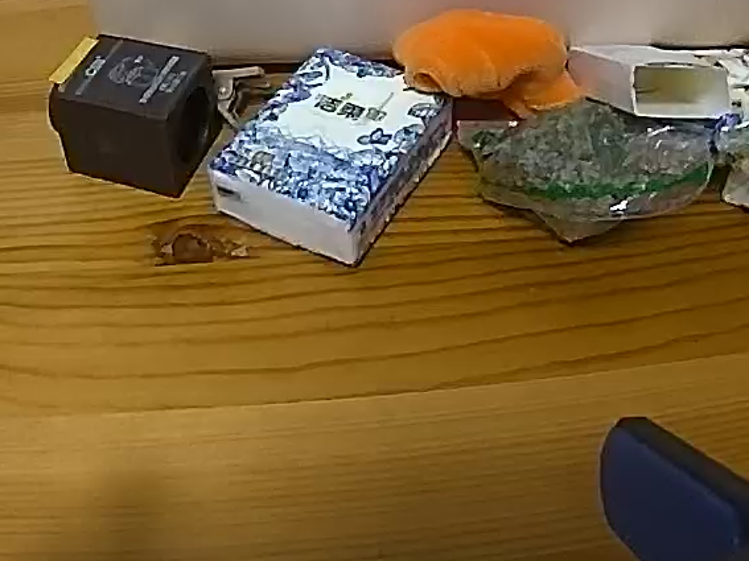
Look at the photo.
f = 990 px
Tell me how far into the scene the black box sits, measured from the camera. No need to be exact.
28 cm.
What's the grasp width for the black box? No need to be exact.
5 cm.
